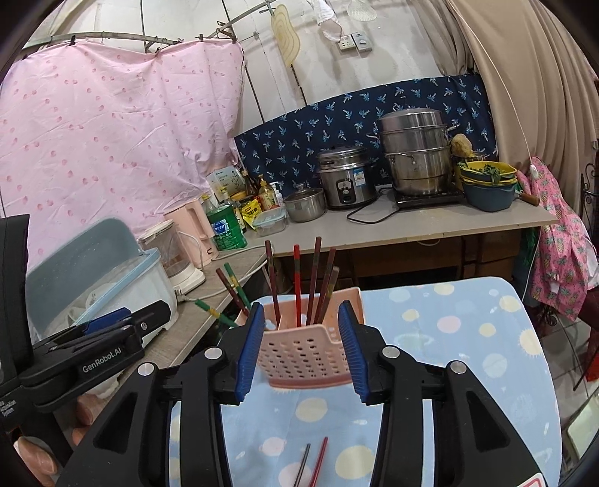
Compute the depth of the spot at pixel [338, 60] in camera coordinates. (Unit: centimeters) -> 94.1
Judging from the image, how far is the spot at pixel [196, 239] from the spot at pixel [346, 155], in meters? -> 0.668
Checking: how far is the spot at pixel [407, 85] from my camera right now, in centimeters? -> 82.3
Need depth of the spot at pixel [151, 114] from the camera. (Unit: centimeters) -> 71.9
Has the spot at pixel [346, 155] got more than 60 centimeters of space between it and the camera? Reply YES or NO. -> YES.
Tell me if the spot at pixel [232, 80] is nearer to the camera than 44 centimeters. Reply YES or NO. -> NO.
